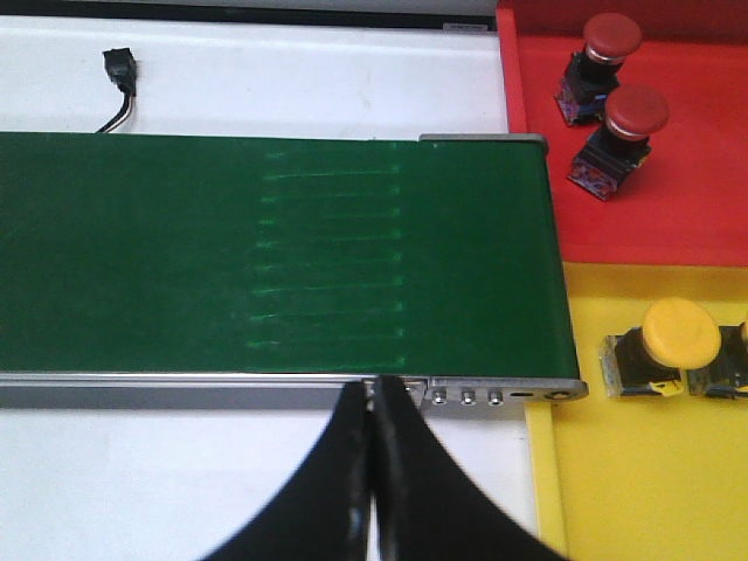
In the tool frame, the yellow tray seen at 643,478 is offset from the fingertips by 150 mm to the right, 156 mm down and 169 mm forward.
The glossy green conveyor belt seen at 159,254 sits 233 mm from the gripper's fingertips.
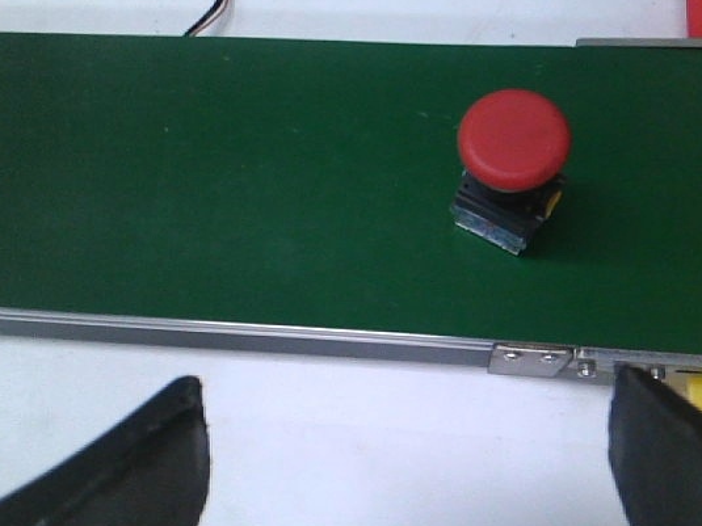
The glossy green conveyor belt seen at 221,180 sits 220 mm from the gripper's fingertips.
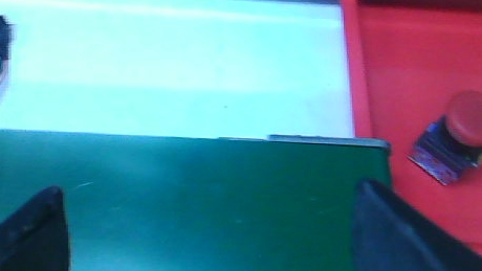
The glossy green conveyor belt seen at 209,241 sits 195 mm from the gripper's fingertips.
